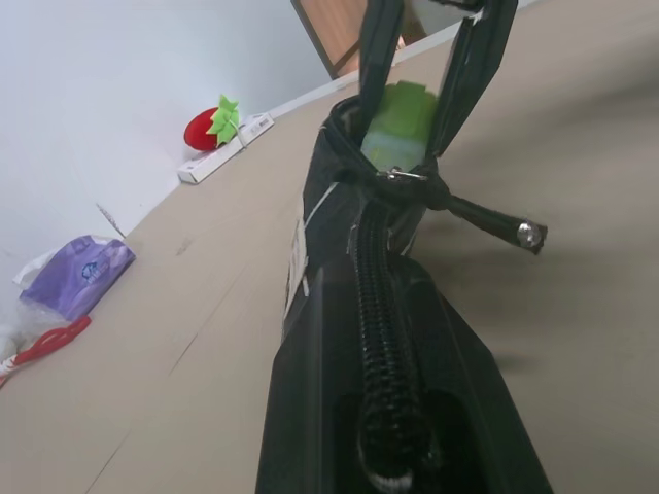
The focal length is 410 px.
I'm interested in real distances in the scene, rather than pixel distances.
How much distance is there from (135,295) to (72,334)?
0.260 ft

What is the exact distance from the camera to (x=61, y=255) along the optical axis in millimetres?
483

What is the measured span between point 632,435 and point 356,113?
126 mm

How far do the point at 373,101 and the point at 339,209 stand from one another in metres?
0.038

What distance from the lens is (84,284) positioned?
47.1cm

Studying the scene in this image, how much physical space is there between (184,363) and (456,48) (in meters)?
0.246

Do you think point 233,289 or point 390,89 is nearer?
point 390,89

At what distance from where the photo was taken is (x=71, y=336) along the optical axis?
0.427m

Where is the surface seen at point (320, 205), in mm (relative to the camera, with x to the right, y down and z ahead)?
(-2, -14, 126)

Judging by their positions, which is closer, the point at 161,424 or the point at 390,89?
the point at 390,89

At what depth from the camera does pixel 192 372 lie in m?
0.261

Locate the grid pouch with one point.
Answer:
(340, 339)

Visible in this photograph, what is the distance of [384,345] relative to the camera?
0.062m

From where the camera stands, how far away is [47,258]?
1.546 ft

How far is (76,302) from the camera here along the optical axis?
457 mm

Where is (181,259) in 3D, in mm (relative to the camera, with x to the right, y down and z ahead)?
(-159, 12, 440)

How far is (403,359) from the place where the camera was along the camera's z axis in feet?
0.200

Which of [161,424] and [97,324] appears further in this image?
[97,324]
